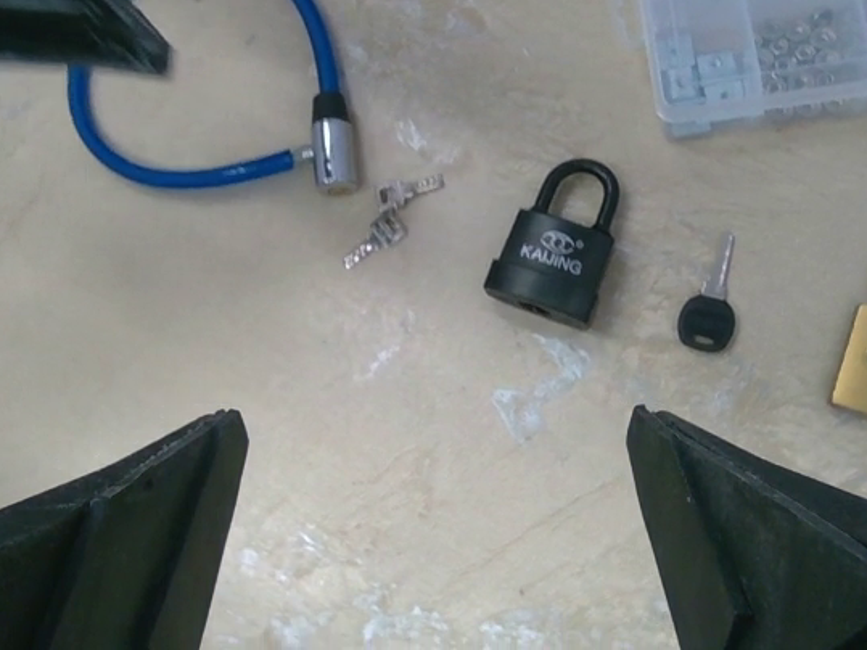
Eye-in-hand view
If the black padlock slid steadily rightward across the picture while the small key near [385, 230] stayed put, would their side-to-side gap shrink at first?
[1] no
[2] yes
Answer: 1
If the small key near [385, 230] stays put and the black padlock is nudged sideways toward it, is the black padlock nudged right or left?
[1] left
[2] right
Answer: 1
